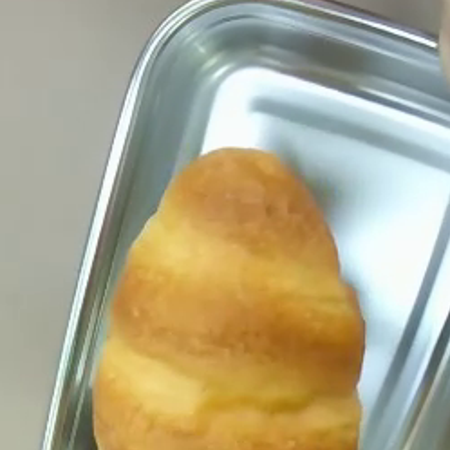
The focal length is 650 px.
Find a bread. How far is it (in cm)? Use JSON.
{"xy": [230, 362], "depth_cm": 9.7}
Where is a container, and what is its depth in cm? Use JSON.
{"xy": [429, 235], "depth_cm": 20.5}
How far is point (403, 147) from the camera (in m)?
0.200
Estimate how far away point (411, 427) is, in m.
0.216
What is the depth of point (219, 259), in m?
0.098
